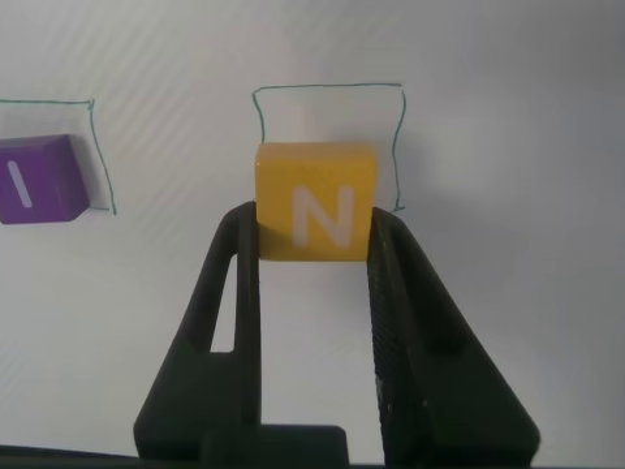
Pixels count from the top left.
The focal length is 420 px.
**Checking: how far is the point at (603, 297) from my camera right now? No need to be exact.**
18 centimeters

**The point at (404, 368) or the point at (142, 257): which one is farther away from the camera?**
the point at (142, 257)

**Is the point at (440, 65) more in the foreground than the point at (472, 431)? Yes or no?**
no

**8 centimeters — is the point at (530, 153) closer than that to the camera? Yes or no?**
no

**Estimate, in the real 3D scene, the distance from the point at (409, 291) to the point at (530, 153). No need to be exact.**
8 centimeters

